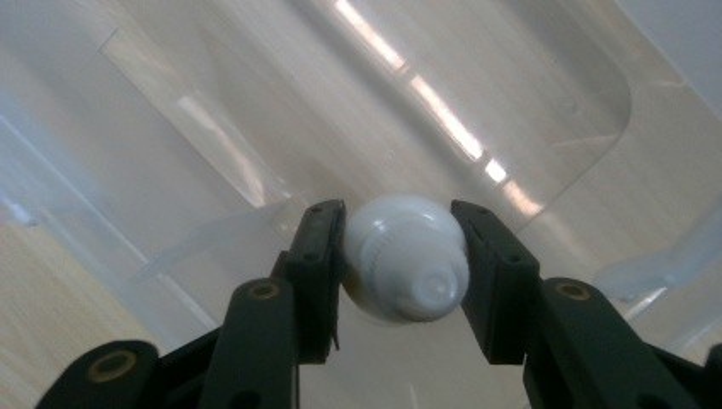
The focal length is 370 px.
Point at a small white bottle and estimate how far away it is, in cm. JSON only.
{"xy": [404, 242], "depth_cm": 8.0}
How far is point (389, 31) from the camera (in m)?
0.177
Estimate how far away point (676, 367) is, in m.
0.062
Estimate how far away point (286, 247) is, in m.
0.192
